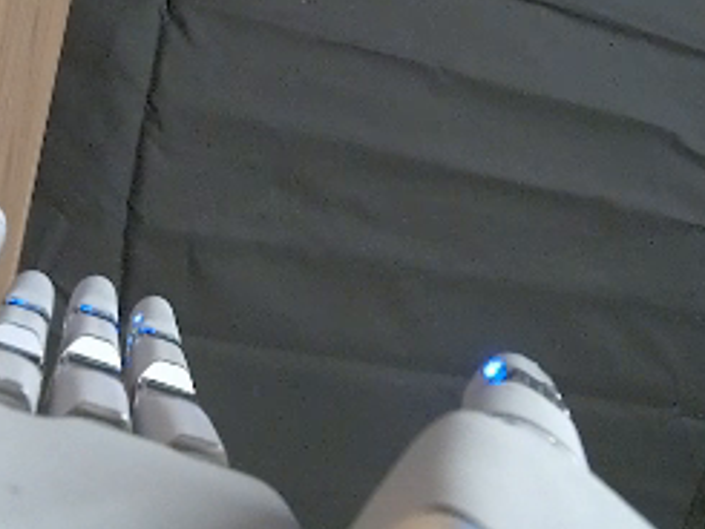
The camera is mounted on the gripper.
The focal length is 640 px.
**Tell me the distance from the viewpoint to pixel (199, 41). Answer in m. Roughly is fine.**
About 0.58 metres.

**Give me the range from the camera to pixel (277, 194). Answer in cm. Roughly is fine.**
Around 63 centimetres.

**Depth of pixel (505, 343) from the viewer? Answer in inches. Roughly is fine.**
Pixel (505, 343) sits about 30 inches away.

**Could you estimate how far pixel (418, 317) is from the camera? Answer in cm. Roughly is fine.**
Roughly 71 centimetres.

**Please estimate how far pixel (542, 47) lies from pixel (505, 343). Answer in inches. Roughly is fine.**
It's about 11 inches.

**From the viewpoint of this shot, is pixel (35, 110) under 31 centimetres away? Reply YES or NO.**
NO

